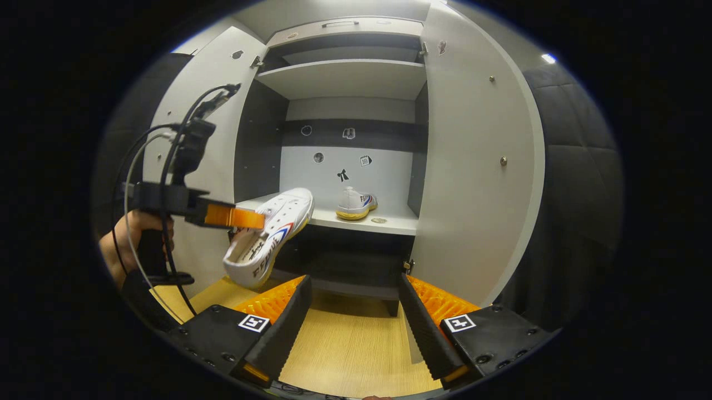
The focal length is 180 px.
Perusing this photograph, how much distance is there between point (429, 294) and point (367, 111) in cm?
63.6

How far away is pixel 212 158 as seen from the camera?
0.28 m

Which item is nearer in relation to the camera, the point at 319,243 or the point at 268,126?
the point at 268,126

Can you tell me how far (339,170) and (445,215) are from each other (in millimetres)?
461

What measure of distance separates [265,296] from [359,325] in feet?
1.32

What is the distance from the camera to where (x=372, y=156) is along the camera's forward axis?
59.4 centimetres

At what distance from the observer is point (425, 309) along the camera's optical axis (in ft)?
0.28

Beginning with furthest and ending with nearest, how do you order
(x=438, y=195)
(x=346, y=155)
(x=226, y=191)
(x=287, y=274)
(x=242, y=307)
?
(x=346, y=155) → (x=287, y=274) → (x=226, y=191) → (x=438, y=195) → (x=242, y=307)

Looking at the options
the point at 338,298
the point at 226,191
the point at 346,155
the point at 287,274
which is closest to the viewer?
the point at 226,191

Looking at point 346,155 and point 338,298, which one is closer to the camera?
point 338,298

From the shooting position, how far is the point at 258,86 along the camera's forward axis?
35.0 centimetres

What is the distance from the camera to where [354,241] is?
0.66 metres

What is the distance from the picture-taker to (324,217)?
389 mm

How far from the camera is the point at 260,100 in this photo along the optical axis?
0.39 meters

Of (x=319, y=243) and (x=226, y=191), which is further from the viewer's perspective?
(x=319, y=243)

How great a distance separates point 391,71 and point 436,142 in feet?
0.95

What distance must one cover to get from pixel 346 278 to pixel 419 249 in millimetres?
221

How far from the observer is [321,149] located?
1.980 ft

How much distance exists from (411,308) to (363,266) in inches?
15.99

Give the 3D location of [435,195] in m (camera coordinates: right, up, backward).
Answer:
(0.125, 0.016, -0.265)

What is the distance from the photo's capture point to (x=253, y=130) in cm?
41.4

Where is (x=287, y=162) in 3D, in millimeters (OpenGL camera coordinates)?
(-264, 180, -623)

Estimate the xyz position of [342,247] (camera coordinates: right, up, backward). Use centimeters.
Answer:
(-5.2, -17.2, -60.5)
